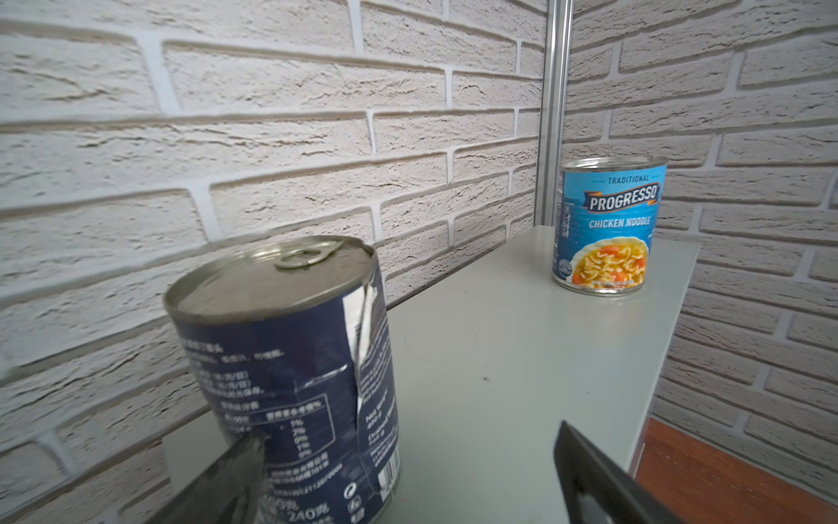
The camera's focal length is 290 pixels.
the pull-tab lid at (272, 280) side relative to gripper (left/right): left
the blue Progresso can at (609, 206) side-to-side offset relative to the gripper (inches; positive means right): +6.9
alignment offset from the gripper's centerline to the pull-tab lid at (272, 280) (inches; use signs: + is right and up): (-1.9, +1.5)
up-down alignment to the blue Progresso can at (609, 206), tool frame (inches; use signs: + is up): +0.8
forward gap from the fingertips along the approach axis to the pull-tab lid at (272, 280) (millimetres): 31
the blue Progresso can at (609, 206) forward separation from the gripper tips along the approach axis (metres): 0.191
